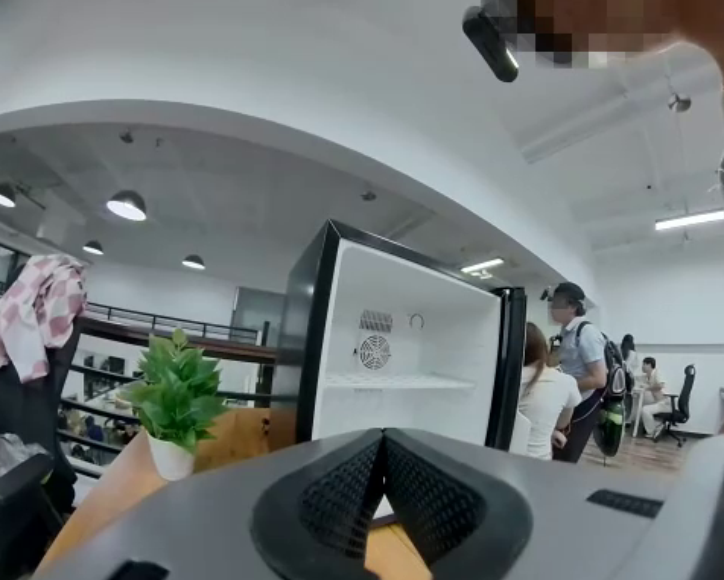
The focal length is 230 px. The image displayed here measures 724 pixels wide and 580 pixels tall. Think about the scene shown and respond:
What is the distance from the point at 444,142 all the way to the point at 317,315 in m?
1.956

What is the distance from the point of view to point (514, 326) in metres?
0.414

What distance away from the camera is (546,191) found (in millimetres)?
2349

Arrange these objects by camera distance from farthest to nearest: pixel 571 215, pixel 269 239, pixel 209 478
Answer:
pixel 269 239 → pixel 571 215 → pixel 209 478

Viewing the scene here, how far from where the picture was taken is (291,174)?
2.432m

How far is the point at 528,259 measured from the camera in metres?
2.077

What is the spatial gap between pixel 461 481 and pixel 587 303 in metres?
4.676

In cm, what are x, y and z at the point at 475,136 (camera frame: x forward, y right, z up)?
(182.4, 102.0, 147.7)

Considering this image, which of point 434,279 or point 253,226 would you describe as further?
point 253,226

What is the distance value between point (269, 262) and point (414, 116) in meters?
3.385

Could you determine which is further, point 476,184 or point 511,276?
point 511,276

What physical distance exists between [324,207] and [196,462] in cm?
304.1

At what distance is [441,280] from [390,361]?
0.840 ft

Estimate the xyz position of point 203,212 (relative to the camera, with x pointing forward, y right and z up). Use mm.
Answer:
(3116, -2406, 1216)

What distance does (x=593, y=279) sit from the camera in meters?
2.915

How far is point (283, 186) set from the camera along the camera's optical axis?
8.625 ft

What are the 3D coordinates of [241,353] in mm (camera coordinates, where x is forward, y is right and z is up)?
(910, -524, -263)

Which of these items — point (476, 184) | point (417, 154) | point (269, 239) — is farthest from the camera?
point (269, 239)

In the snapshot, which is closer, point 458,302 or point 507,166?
point 458,302

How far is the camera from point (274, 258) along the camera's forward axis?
409.8 centimetres

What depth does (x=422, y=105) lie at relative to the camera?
159.3cm

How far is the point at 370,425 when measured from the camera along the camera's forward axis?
0.499 metres

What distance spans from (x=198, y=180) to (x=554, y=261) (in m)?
4.368
